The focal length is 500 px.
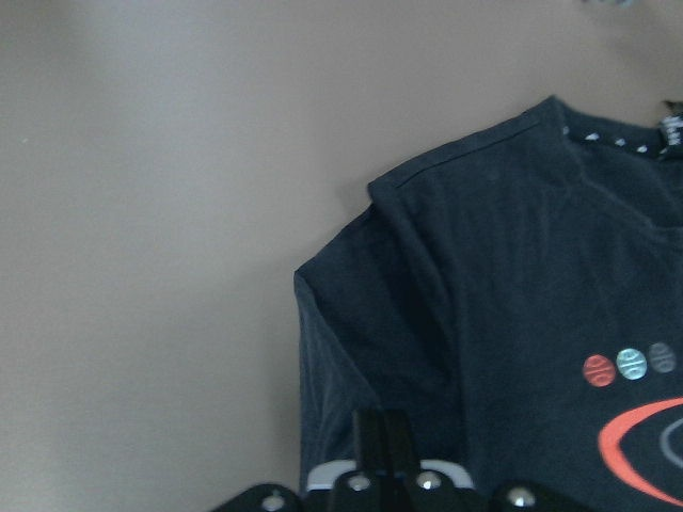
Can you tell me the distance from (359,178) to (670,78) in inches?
10.51

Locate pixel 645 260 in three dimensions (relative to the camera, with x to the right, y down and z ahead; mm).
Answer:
(218, 2, 357)

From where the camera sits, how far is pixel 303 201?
0.858ft

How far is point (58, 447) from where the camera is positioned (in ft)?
0.639

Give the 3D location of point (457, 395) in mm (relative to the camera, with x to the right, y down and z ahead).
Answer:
(63, 74, 270)

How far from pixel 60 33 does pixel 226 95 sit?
9.8 cm

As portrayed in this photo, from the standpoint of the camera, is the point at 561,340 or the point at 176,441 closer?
the point at 176,441

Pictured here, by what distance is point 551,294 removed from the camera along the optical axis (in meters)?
0.302

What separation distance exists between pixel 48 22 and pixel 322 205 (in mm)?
187

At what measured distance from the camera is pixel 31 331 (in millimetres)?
210

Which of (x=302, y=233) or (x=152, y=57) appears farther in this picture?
(x=152, y=57)

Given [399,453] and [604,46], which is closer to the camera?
[399,453]

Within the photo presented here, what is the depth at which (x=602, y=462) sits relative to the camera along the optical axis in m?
0.301

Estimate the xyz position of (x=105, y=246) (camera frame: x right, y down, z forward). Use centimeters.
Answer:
(-11.0, -0.5, 23.1)

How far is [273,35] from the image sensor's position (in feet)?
0.998

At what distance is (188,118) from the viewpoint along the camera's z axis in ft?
0.882

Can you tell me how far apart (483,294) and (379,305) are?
66 millimetres

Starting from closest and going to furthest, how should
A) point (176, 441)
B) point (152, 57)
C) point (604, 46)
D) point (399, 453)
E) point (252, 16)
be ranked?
1. point (399, 453)
2. point (176, 441)
3. point (152, 57)
4. point (252, 16)
5. point (604, 46)

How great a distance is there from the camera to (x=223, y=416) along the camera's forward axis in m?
0.210

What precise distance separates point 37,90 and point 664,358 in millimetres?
402

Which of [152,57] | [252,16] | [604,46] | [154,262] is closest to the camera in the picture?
[154,262]

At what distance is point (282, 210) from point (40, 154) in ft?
0.397

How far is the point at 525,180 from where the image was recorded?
0.327 metres
